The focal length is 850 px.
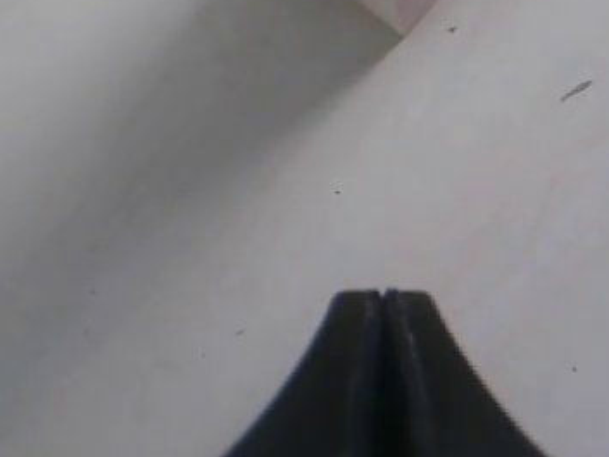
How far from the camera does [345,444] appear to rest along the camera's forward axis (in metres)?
0.08

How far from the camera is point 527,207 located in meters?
0.33

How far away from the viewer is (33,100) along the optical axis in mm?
366

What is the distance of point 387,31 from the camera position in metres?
0.34

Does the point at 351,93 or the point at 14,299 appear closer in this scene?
the point at 351,93

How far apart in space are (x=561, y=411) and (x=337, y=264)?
0.336ft

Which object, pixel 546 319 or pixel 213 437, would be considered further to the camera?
pixel 213 437

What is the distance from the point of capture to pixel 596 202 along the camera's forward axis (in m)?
0.32

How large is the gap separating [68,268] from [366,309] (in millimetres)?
275

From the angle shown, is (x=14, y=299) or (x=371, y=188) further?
(x=14, y=299)

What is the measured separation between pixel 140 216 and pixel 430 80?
131mm

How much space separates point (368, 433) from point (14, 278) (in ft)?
1.00

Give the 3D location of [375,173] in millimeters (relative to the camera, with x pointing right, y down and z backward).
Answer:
(28, -22, -340)

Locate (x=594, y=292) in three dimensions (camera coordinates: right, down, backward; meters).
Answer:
(0.112, 0.025, -0.325)

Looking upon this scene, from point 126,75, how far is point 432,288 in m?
0.15

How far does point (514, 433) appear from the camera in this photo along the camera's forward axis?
0.08 m

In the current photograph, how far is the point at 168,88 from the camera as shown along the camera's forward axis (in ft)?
1.17

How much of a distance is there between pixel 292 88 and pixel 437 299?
0.10 metres

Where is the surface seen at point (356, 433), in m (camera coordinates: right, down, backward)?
(0.005, 0.019, -0.083)

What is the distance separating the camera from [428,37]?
13.20 inches

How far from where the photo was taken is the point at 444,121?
334 mm
